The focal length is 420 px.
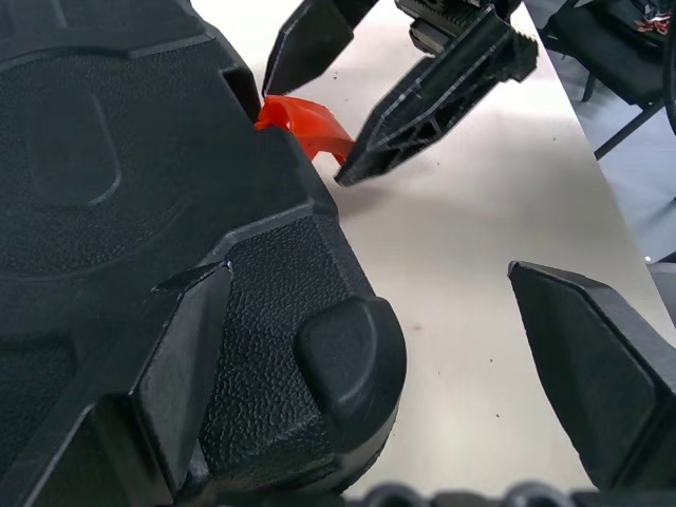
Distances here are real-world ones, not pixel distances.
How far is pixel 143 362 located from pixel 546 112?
11.27 inches

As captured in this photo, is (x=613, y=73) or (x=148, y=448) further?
(x=613, y=73)

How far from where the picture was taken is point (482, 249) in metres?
0.197

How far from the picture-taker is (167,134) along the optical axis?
5.33 inches

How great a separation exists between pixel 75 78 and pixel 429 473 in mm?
182

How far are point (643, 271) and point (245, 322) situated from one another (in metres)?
0.198

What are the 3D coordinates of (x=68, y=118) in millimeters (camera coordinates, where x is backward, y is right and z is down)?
(-133, -87, -44)

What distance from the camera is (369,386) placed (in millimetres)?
103

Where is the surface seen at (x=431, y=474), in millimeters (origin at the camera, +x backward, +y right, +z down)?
(-139, 32, 75)

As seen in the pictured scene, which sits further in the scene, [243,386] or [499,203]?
[499,203]

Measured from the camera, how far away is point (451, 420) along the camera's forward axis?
0.150 meters

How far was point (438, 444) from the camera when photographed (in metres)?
0.145

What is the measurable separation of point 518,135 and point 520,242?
8.5 cm

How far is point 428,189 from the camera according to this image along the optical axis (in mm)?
215

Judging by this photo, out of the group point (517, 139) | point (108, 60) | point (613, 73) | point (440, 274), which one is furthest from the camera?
point (613, 73)

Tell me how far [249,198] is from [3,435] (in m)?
0.082

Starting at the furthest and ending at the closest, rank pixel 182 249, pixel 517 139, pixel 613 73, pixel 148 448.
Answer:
pixel 613 73
pixel 517 139
pixel 182 249
pixel 148 448

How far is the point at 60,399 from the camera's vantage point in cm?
5.8

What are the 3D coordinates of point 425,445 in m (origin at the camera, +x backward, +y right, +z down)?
(-0.144, 0.031, 0.067)

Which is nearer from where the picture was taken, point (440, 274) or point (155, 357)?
point (155, 357)

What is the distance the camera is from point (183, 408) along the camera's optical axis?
0.072m

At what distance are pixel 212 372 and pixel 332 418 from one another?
0.101ft

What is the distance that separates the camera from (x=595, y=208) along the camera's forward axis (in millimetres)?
222
